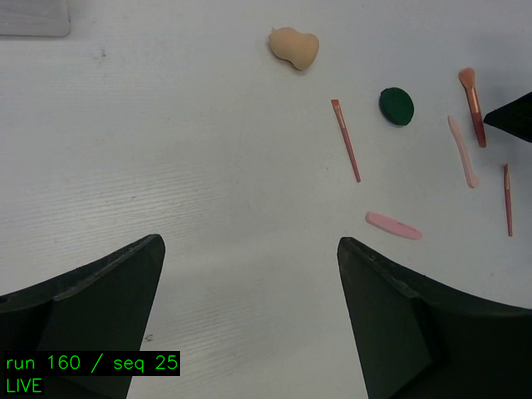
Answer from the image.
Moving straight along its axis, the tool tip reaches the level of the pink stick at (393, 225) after 14.7 cm.
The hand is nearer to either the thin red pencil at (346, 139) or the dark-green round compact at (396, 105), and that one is the thin red pencil.
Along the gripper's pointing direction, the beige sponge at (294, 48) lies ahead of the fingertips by 27.3 cm.
